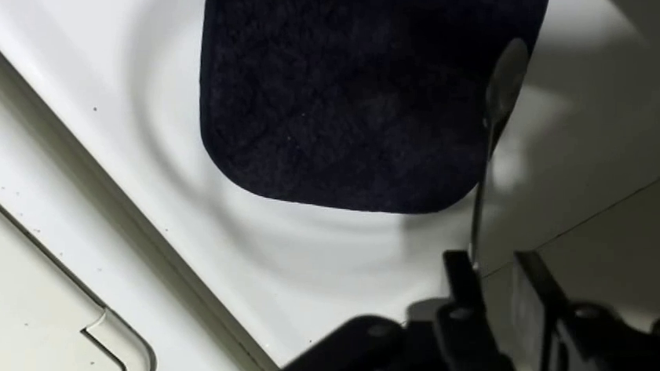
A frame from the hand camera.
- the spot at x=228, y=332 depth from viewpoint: 33.9 cm.
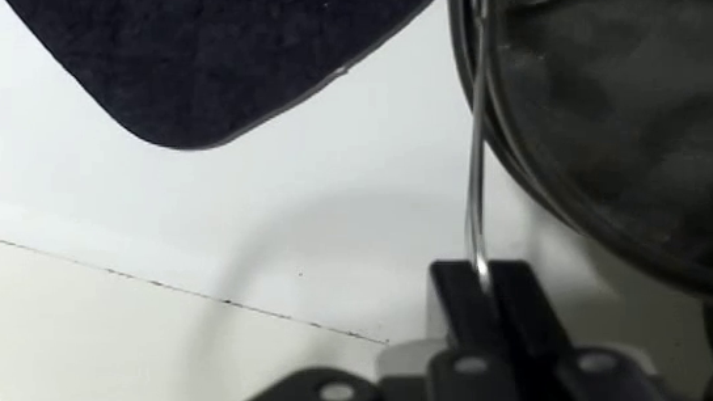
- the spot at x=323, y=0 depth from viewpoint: 35.8 cm.
